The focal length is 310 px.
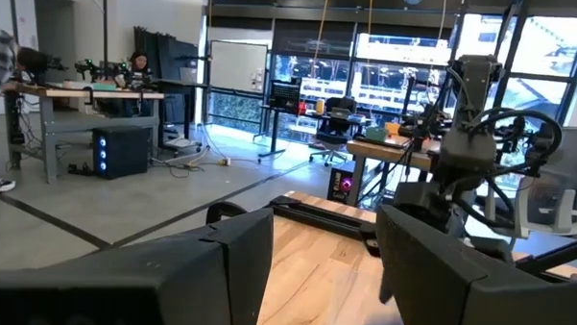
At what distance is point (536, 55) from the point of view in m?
3.692

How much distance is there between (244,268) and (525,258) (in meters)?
0.702

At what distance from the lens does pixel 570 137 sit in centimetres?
177.3

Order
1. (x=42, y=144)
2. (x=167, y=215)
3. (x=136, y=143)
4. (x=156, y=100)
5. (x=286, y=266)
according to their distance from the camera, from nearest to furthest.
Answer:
(x=286, y=266) < (x=167, y=215) < (x=42, y=144) < (x=136, y=143) < (x=156, y=100)

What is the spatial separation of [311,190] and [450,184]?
10.148ft

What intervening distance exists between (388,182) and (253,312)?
119.31 inches

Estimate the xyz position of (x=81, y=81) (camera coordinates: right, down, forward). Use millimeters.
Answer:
(-2317, -906, 3512)

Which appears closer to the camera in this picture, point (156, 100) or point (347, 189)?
point (347, 189)

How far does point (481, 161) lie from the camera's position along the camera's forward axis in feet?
1.173

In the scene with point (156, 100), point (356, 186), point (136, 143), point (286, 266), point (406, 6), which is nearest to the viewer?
point (286, 266)

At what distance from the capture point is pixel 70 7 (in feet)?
13.121

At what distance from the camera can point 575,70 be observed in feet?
11.688

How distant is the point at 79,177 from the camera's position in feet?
10.050

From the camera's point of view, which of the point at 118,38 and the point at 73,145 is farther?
the point at 118,38

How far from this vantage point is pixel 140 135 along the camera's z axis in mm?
3265

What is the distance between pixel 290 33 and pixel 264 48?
0.453 m

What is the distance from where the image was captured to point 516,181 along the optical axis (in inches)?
76.08

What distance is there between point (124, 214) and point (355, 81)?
3.348 meters

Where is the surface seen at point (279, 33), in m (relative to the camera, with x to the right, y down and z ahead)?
(-0.128, -1.964, 4.750)

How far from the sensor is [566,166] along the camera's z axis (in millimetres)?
1836

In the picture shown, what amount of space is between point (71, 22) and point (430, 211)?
5074mm

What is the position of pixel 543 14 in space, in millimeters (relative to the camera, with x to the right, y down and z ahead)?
(3049, -1759, 3623)

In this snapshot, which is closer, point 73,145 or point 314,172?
point 73,145
